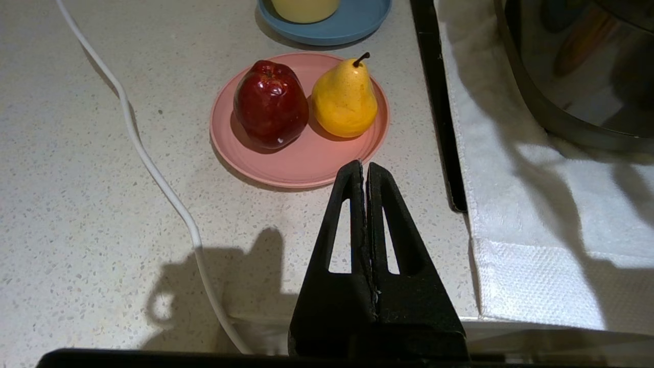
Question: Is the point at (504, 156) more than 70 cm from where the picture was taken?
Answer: no

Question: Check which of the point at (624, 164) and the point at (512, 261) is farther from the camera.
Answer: point at (624, 164)

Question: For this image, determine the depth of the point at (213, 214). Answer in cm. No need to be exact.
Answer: 32

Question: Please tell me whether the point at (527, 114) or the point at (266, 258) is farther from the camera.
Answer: point at (527, 114)

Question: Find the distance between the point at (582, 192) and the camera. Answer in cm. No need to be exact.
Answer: 33

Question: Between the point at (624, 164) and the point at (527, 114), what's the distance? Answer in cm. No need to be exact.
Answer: 11

